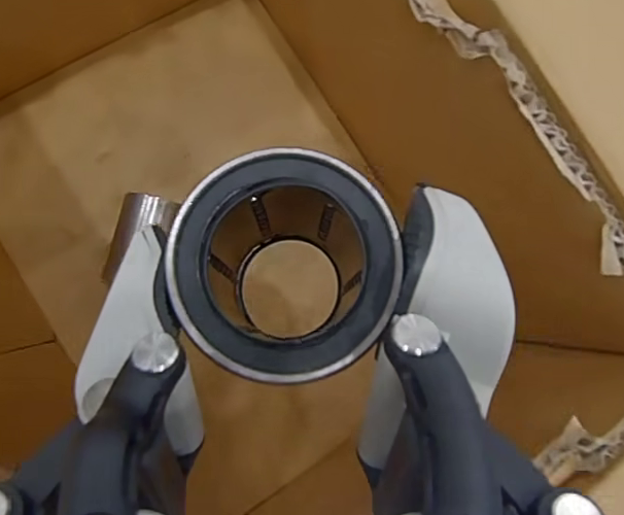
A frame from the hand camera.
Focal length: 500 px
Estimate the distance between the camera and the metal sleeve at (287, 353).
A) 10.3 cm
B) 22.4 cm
A)
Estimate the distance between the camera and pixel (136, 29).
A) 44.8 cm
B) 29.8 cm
B)
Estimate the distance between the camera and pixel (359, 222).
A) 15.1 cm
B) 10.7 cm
B)
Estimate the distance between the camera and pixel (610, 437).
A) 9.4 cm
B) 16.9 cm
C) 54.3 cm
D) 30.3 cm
B)
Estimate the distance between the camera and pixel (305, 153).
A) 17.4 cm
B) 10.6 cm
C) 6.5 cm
B)
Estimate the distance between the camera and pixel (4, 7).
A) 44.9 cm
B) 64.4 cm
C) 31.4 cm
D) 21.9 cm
D)
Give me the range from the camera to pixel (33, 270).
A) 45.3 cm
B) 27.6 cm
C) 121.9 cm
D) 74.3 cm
B)
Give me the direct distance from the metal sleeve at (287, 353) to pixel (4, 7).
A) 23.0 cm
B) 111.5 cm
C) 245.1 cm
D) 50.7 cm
A)
